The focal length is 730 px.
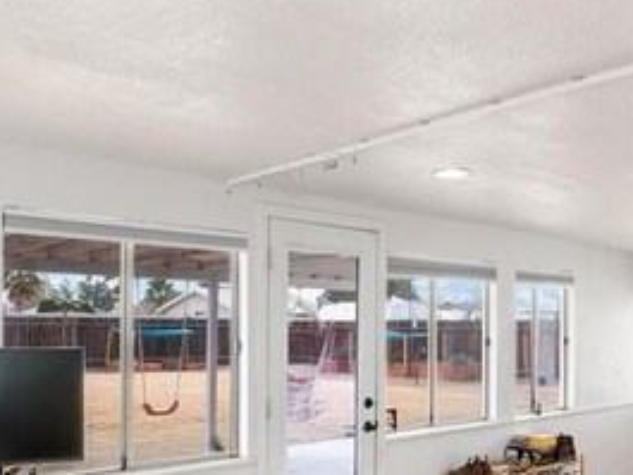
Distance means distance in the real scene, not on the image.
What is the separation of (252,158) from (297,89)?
994 millimetres

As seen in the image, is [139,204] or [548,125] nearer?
[548,125]

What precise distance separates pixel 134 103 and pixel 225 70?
20.4 inches

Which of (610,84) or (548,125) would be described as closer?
(610,84)

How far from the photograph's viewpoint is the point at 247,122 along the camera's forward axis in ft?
9.75

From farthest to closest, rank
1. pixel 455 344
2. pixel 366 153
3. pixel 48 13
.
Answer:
pixel 455 344 > pixel 366 153 > pixel 48 13

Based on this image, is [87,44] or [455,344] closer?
[87,44]

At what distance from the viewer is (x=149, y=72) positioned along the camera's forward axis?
2.47 m

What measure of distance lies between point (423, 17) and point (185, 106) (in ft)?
3.65

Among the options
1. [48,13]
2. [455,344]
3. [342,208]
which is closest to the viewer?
[48,13]

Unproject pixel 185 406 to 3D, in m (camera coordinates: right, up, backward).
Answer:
(-0.69, -0.93, -3.99)

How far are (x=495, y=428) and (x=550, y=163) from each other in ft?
8.48

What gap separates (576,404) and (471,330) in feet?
5.02

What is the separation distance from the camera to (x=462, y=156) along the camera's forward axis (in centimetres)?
335

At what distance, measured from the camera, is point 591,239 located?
6021mm

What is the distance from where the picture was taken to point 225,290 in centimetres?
404

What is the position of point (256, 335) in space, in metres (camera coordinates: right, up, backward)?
(-0.31, -0.55, -4.02)

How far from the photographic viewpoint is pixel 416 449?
4755 millimetres

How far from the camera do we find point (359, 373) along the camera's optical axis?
449 centimetres

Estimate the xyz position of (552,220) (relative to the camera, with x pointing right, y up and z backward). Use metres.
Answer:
(1.69, 0.11, -5.10)

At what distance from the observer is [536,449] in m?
5.14

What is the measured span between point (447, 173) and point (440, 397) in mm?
2079

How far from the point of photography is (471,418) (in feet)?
17.3
